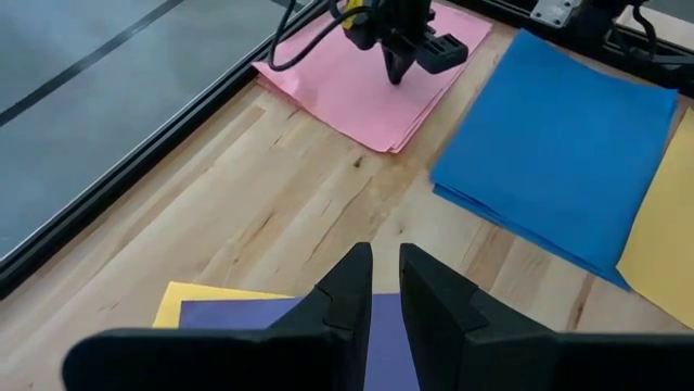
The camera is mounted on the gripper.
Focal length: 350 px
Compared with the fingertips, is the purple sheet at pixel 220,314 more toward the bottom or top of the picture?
The purple sheet at pixel 220,314 is nearer the bottom of the picture than the fingertips.
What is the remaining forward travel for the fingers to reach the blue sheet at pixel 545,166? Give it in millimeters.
330 millimeters more.
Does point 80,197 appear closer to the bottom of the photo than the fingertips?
No.
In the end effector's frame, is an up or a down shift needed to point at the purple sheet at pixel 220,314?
For pointing at the purple sheet at pixel 220,314, the required vertical shift in the gripper's own frame is down.
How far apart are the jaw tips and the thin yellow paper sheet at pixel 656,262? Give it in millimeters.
426 millimeters away.
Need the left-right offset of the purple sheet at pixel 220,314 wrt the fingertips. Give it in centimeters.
Estimate: 14.0 centimeters to the left.
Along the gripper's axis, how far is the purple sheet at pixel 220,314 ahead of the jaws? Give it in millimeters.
Looks like 192 millimeters.
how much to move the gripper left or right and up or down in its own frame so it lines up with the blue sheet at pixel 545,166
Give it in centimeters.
Aligning the claw with the blue sheet at pixel 545,166 in the tool frame takes 23.5 centimeters to the right and 5.7 centimeters down.
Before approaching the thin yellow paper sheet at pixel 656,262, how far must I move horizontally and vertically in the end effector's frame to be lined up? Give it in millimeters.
The gripper should go 325 millimeters to the right and 140 millimeters down.
